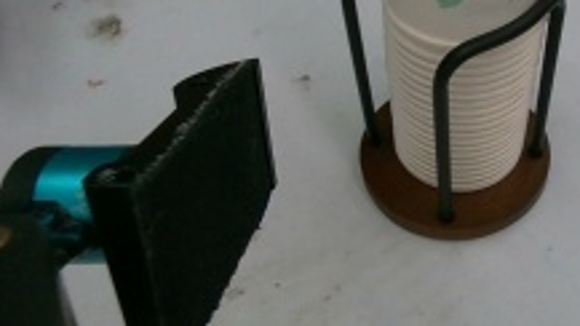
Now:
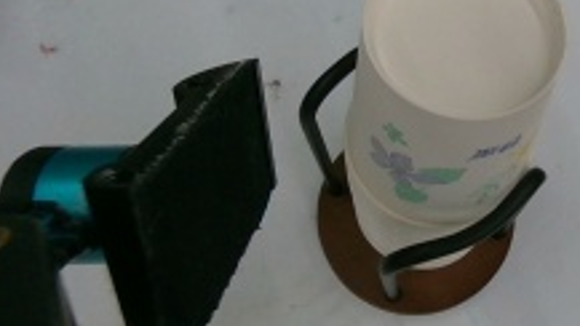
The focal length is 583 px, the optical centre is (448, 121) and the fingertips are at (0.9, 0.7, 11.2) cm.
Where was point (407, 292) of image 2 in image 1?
[459, 215]
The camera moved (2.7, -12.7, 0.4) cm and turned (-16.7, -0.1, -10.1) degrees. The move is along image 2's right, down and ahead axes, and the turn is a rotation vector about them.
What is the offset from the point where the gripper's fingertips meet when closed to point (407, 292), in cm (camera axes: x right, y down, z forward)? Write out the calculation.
Same point in image 1: (459, 215)
Lens distortion: small
With the camera's turn undone = (459, 215) rotated by (16.7, 0.1, 10.1) degrees = (458, 45)
Disparity in y = 45 - 292 = -247 px
Pixels from centre = 45 - 121 = -76 px
Depth = (focal length × move down - pixels from centre × move ahead) / disparity = (583 × (-12.7) - (-76) × 0.4) / (-247) = (-7404.1 - (-30.4)) / (-247) = -7373.7 / (-247) = 29.9 cm
Right of the camera = (x - centre x) × depth / focal length = (407 - 448) × 29.9 / 583 = -2.1 cm
Down from the camera = (y - centre y) × depth / focal length = (292 - 121) × 29.9 / 583 = 8.8 cm
Offset = (right, down, depth) - fingertips = (-2.1, 8.8, 29.9) - (0.9, 0.7, 11.2) = (-3.0, 8.1, 18.7) cm
Between the fingers? no
